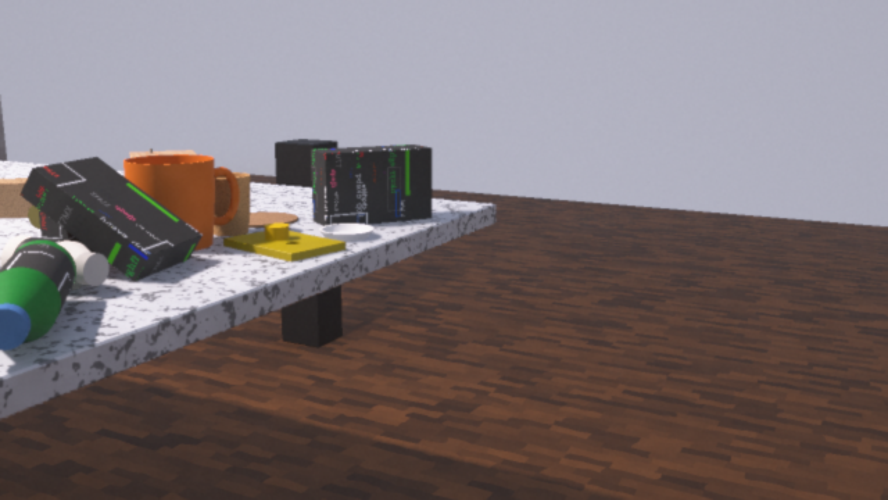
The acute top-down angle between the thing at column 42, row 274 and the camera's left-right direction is 74 degrees.
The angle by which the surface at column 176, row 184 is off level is 88 degrees.
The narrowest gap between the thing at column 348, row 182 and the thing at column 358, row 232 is 3 cm.
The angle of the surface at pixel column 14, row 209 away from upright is 0 degrees.
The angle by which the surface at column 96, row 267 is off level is 90 degrees.
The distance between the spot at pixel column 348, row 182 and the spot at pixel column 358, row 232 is 8 cm.
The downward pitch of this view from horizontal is 13 degrees.
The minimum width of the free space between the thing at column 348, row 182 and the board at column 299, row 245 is 7 cm.
